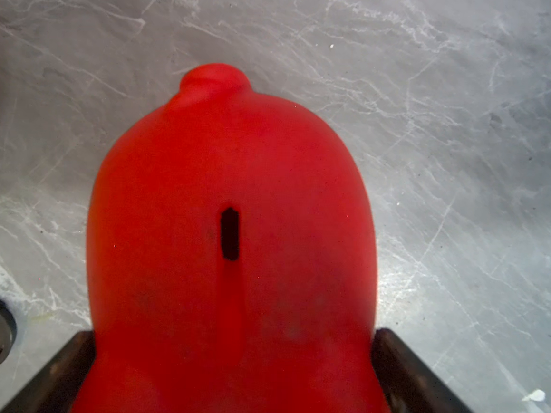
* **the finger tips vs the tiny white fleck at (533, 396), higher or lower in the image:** higher
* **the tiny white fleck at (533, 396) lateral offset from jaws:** right 0.177 m
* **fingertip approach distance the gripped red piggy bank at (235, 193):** 0.006 m
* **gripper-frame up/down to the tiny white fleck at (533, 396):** down 0.111 m
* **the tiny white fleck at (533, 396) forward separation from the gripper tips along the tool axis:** 0.049 m
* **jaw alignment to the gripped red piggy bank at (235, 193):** left 0.000 m and up 0.047 m
